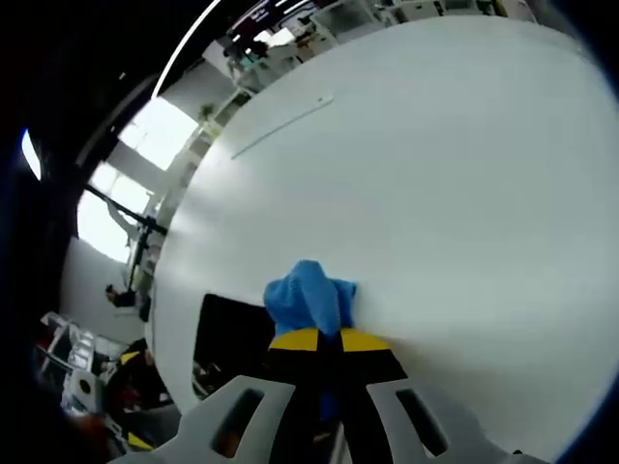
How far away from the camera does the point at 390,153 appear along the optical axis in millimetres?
172

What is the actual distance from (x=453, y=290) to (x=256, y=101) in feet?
3.147

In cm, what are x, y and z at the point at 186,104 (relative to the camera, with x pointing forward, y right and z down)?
(361.2, -358.3, -347.2)

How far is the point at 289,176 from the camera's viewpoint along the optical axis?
0.250 m

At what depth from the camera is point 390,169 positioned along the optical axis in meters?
0.164

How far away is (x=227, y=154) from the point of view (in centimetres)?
51.8

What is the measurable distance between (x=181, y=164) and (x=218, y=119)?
166.9 cm

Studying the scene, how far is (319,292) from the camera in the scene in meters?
0.109

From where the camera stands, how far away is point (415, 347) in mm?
99

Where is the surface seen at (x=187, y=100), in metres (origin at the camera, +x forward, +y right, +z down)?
(3.594, -3.596, -3.637)

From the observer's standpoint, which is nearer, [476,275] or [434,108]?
[476,275]

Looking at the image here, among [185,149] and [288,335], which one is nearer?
[288,335]

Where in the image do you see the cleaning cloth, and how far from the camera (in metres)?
(309, 295), 0.109 metres

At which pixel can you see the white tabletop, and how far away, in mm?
(435, 193), 131 mm

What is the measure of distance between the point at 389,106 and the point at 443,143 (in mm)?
100

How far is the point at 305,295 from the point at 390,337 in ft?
0.196

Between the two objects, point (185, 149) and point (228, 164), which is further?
point (185, 149)

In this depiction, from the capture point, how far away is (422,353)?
9.5 cm

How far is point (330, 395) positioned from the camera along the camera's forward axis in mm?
85
